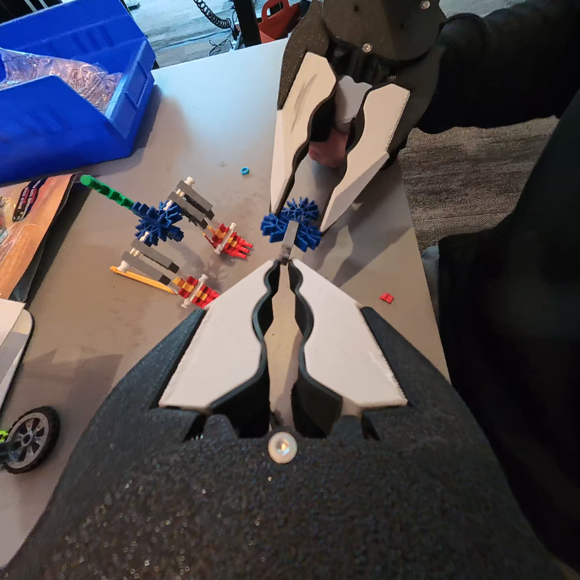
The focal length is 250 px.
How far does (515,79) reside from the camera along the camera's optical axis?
22.5cm

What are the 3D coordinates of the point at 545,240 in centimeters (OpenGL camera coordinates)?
(17.7, 3.5, -17.5)

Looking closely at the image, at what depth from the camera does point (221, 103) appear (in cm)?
35.7

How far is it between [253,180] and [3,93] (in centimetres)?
27.2

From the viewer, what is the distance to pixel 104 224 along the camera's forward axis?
0.296 m

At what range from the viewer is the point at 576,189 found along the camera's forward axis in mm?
159

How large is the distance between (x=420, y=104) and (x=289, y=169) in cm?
9.0

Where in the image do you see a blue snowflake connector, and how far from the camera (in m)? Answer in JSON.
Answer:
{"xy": [307, 236], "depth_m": 0.153}

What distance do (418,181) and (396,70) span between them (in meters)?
1.149

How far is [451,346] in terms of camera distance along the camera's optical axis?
0.885 feet

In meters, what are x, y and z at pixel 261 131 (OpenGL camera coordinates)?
(-0.037, 0.201, -0.315)

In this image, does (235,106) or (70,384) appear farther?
(235,106)

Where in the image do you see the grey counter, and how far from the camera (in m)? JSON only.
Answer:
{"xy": [86, 328], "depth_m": 0.240}

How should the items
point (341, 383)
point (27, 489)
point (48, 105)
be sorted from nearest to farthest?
point (341, 383) < point (27, 489) < point (48, 105)

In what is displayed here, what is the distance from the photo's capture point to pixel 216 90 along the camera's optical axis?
14.69 inches

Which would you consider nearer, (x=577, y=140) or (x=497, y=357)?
(x=577, y=140)

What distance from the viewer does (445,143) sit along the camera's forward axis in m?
1.187

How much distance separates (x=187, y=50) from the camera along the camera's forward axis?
6.762 feet

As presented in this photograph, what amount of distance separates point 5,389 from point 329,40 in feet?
1.243
